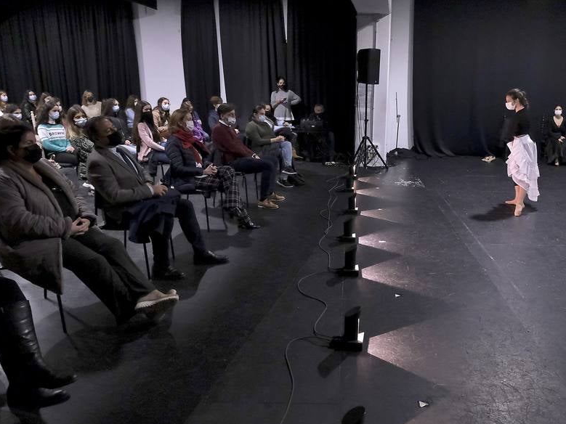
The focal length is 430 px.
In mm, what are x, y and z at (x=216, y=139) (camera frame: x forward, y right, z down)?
(4460, -625, -752)

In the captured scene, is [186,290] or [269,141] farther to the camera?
[269,141]

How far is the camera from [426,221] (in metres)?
4.06

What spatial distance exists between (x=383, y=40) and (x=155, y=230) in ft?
15.9

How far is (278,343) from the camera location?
7.64ft

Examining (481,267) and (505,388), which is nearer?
(505,388)

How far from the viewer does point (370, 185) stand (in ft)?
18.1

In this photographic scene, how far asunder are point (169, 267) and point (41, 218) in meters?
1.03

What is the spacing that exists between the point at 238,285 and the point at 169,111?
4.72 m

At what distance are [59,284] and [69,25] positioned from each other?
847 cm

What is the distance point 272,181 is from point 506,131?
4.23 m

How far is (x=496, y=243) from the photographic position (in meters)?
3.45

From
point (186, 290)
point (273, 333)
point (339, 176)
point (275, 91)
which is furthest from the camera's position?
point (275, 91)

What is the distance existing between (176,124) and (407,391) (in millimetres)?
2984

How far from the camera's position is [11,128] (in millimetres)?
2293

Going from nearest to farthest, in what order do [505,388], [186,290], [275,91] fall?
1. [505,388]
2. [186,290]
3. [275,91]

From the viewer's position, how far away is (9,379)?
198 centimetres

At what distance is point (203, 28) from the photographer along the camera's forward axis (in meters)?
8.03

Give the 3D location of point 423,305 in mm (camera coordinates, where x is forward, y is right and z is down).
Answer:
(2580, 873, 563)

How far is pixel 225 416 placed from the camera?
1875 millimetres

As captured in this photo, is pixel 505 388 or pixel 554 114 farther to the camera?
pixel 554 114

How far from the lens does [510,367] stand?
78.3 inches

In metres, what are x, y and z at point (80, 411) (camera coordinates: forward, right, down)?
(1.98, -0.79, 0.79)
